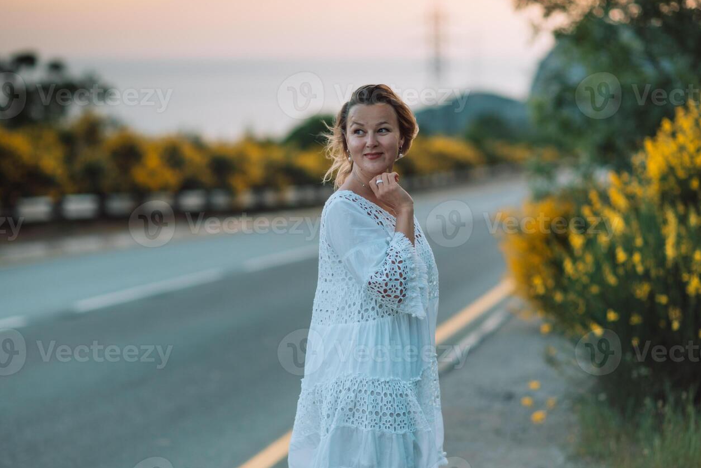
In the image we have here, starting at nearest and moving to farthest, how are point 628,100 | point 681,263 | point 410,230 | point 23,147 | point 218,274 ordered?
point 410,230, point 681,263, point 628,100, point 218,274, point 23,147

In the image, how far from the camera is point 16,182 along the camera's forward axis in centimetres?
1914

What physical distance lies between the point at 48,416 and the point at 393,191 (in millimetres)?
4281

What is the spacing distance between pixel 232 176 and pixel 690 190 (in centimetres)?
2401

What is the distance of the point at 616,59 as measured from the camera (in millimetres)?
9419

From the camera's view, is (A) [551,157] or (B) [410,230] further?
(A) [551,157]

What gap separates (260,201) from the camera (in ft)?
98.8

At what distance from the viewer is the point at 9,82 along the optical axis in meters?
20.6

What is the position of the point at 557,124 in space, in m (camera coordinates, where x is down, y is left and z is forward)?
(-1.33, -2.53, 10.17)

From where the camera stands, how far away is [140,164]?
79.7 feet

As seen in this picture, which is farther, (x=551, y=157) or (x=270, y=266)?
(x=270, y=266)

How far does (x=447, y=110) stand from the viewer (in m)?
71.0

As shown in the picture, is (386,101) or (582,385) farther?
(582,385)

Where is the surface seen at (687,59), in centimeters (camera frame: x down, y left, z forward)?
(-184, -355, 880)

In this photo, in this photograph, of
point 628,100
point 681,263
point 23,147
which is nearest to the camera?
point 681,263

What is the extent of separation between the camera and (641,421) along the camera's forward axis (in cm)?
482

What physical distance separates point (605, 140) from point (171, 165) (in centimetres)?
1861

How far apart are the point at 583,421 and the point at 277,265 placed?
9.74 meters

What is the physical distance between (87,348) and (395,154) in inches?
237

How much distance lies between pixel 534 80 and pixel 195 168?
18.0 m

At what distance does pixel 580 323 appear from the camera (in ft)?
18.0

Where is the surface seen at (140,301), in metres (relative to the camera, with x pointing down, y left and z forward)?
(0.89, 2.77, 10.86)

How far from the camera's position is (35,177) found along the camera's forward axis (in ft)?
64.6
